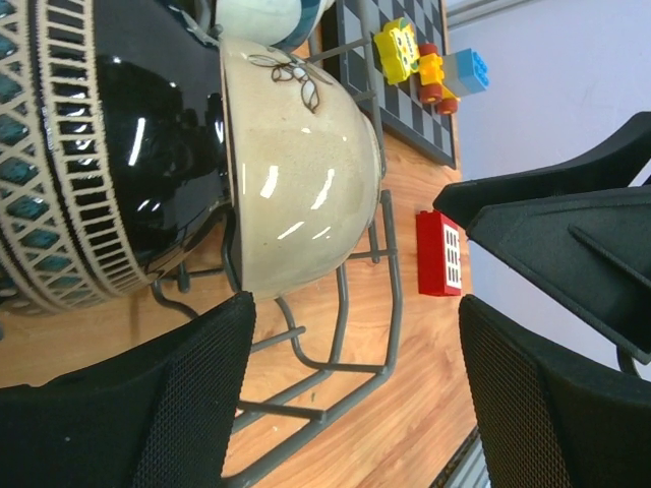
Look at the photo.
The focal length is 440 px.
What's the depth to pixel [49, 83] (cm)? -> 9.2cm
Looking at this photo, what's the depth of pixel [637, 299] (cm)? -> 15.4cm
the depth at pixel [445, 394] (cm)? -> 54.5cm
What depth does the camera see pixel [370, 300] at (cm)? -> 40.6cm
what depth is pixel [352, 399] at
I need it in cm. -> 18.7cm
